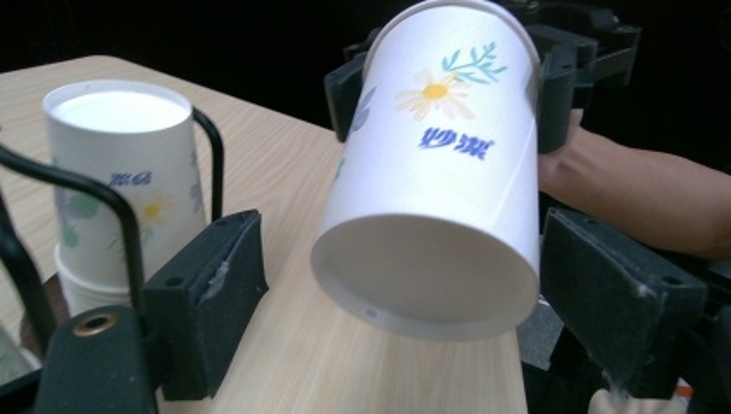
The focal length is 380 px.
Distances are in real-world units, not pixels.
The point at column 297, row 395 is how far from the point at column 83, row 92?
Roughly 19.2 centimeters.
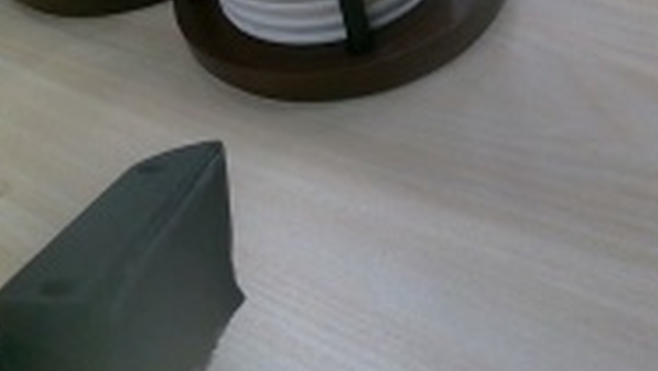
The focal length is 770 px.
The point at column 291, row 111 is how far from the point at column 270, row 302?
Roughly 6.2 centimeters.
